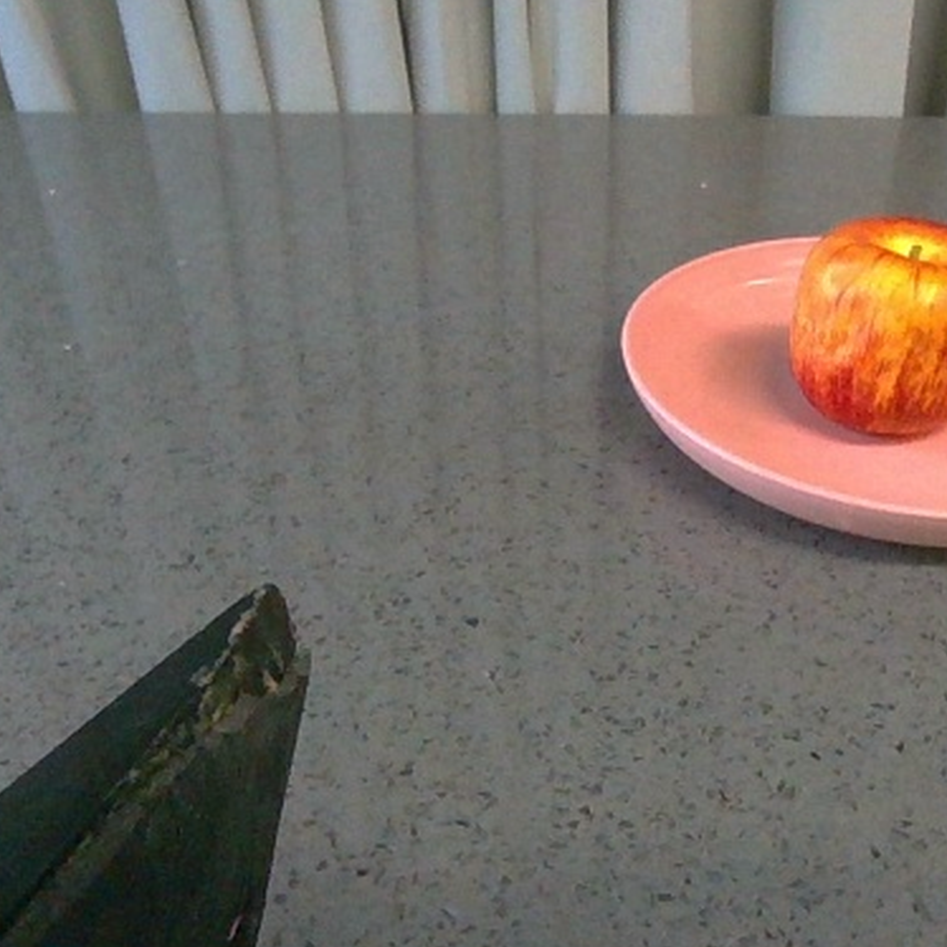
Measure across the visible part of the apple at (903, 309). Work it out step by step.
Actual size ≈ 7.2 cm
Endpoints: (882, 436), (918, 222)
Apparent size = sqrt((918 - 882)^2 + (436 - 222)^2) = 217 px
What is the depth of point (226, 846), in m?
0.084
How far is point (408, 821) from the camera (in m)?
0.212
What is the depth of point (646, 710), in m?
0.239
